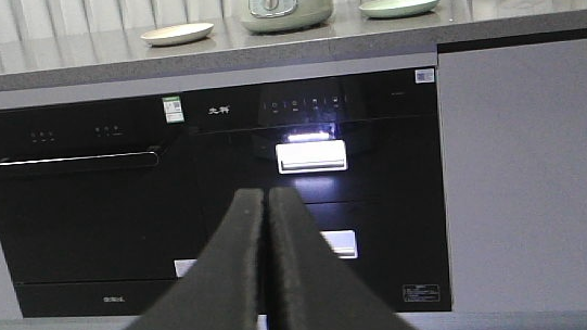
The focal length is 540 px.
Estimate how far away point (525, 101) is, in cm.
116.4
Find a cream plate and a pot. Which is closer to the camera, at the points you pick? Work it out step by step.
Cream plate: pixel (181, 34), depth ≈ 144.5 cm
Pot: pixel (294, 1), depth ≈ 129.0 cm
Comparison: 129.0 < 144.5
Closer: pot
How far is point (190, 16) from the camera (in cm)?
196.1
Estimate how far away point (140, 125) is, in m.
1.310
